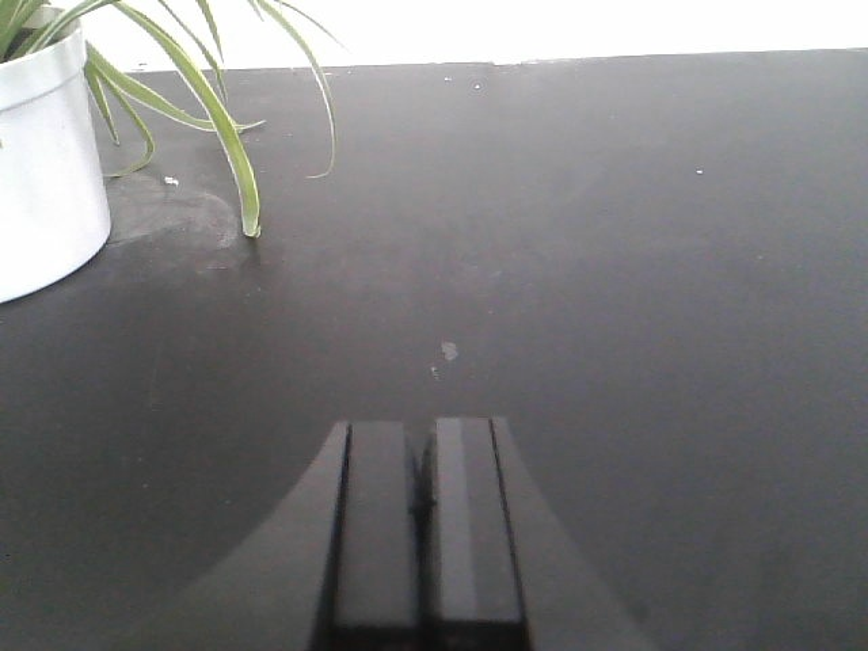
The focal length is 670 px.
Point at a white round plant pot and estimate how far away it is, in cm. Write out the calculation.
Pixel: (56, 224)
Edge pixels: (54, 44), (54, 281)
Apparent size = 281 − 44 = 237 px
Real size ≈ 13.6 cm
Depth = focal length × real size ÷ apparent size = 670 × 13.6 ÷ 237 = 38.4 cm
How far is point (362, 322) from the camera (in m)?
0.36
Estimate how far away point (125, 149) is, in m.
0.56
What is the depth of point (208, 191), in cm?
50.0
